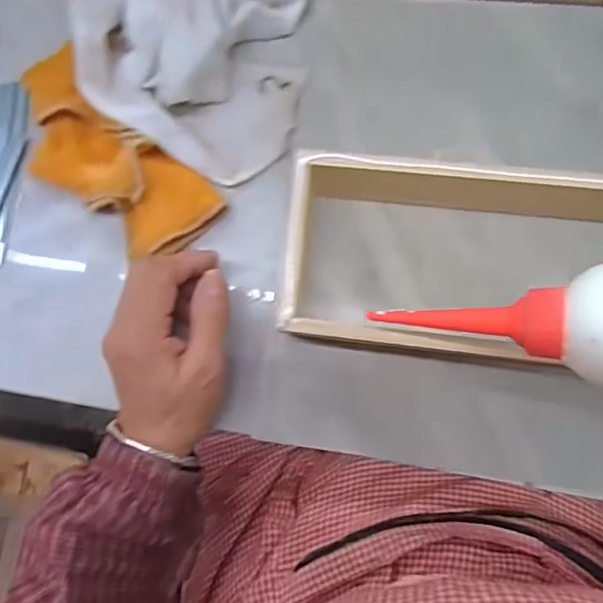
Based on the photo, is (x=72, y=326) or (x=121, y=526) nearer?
(x=121, y=526)

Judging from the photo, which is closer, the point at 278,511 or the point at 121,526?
the point at 121,526

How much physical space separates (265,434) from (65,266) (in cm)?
18.7

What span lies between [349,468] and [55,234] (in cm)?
26.9

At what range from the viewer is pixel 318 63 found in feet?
1.15

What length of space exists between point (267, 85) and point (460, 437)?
0.26m

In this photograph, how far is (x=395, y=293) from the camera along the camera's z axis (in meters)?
0.33

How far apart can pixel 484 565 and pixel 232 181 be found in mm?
289

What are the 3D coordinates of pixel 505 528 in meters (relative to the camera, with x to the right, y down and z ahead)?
(0.128, 0.143, 0.323)

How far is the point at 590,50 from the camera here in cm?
33.8

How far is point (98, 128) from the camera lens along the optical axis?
0.34 metres

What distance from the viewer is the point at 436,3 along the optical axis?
34.6 centimetres

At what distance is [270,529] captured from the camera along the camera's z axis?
0.36m

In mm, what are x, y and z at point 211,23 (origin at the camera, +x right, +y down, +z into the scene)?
(-56, -174, 328)

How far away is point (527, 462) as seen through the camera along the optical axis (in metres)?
0.32

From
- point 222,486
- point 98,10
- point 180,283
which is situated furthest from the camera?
point 222,486

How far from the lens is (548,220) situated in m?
0.31

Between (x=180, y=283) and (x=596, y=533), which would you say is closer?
(x=180, y=283)

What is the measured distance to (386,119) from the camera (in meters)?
0.34

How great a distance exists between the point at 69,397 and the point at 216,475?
12.5cm

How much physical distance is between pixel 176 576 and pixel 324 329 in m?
0.18

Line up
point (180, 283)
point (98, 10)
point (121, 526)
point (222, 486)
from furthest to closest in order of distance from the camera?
point (222, 486), point (98, 10), point (180, 283), point (121, 526)

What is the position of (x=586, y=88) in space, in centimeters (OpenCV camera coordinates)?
(18.5, -13.8, 33.7)
